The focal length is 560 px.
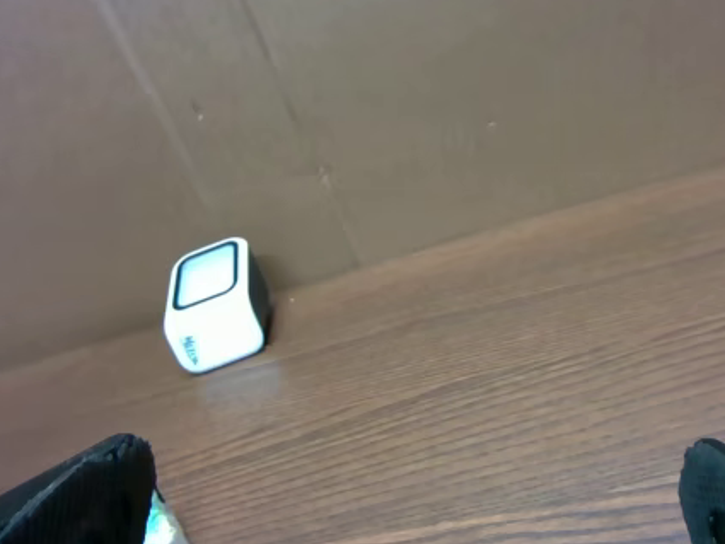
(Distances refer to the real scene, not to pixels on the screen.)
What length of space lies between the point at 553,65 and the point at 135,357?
0.569 m

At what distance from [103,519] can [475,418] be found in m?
0.304

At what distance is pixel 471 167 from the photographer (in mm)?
586

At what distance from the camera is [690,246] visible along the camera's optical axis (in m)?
0.428

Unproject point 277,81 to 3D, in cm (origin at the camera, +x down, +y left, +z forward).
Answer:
(-19.7, 8.6, 57.9)

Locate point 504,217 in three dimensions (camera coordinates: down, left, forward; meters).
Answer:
(-0.061, -0.159, 0.606)

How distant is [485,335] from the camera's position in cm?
44.0

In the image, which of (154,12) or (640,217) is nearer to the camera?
(640,217)

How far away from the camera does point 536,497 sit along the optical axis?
291mm

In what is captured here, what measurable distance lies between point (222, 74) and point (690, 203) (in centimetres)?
48.1

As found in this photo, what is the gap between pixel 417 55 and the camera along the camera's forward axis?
0.541m

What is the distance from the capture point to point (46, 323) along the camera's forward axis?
80.0cm

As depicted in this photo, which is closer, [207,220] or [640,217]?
[640,217]

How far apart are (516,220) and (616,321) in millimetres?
236

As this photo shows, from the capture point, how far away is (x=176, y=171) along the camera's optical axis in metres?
0.651

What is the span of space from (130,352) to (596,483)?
58.6 cm

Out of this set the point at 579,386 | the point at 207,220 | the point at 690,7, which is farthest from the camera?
the point at 207,220

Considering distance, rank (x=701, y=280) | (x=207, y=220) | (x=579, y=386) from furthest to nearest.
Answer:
(x=207, y=220), (x=701, y=280), (x=579, y=386)

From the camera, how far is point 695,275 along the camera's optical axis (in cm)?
39.5

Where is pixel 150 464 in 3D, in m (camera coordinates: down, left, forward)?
(0.034, 0.037, 0.102)

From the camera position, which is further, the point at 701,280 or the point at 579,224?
the point at 579,224

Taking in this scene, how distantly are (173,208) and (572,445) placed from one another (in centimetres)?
53.0

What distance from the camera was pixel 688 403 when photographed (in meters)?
0.300
